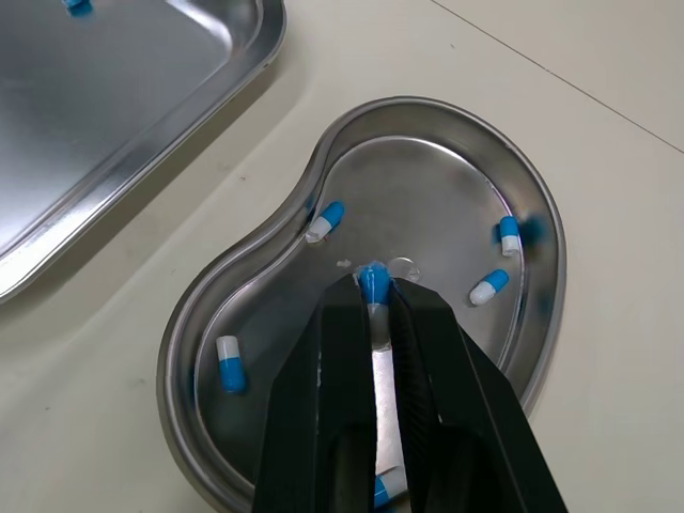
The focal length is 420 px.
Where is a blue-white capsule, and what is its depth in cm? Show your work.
Location: (233, 382)
Endpoints: (225, 335), (235, 392)
Apparent size = √((235 − 225)² + (392 − 335)²) = 58 px
Real size ≈ 1.9 cm
Depth = focal length × real size / apparent size = 420 × 1.9 / 58 = 13.8 cm
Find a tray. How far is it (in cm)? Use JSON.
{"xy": [425, 179], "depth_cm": 19.0}
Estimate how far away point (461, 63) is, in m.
0.240
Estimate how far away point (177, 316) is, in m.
0.128
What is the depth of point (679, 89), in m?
0.266
